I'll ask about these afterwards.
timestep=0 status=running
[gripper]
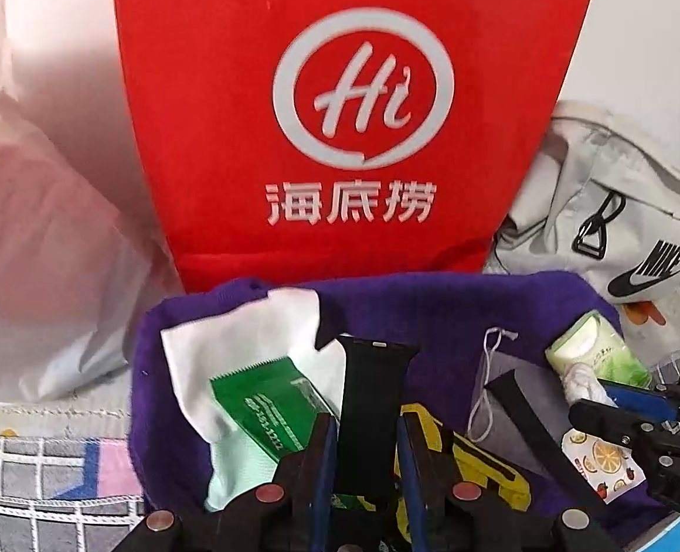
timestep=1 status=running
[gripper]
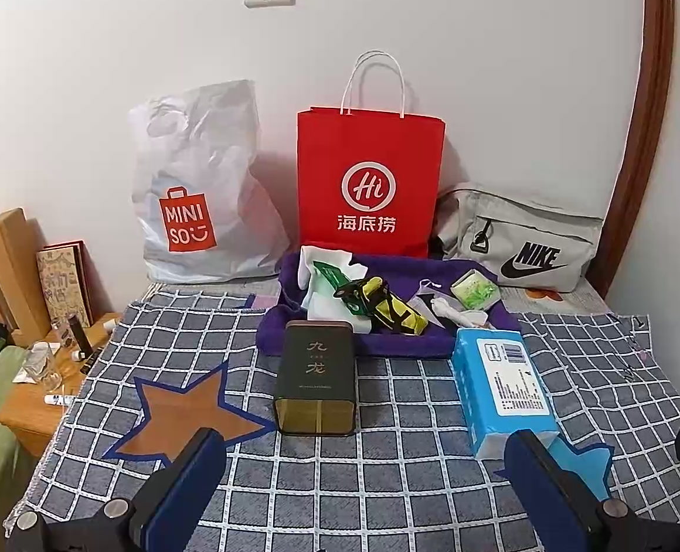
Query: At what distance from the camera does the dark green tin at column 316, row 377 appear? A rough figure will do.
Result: Approx. 343 mm.
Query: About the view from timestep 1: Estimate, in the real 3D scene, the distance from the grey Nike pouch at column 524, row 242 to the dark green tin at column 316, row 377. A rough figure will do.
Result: Approx. 460 mm.
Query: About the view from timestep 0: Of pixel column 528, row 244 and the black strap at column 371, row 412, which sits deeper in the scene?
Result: Pixel column 528, row 244.
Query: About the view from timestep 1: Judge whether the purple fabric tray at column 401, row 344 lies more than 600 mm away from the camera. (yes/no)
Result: No.
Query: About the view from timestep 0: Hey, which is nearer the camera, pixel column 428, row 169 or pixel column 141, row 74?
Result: Pixel column 141, row 74.
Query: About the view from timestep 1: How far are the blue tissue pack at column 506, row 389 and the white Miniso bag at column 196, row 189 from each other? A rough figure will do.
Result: Approx. 474 mm.
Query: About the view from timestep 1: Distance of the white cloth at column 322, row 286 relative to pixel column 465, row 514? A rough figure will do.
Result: Approx. 357 mm.
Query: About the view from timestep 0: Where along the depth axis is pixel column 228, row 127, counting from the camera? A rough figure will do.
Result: Approx. 157 mm.
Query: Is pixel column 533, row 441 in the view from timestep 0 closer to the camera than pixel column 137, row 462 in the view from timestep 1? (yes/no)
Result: Yes.
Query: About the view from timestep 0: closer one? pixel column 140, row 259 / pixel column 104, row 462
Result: Pixel column 104, row 462.
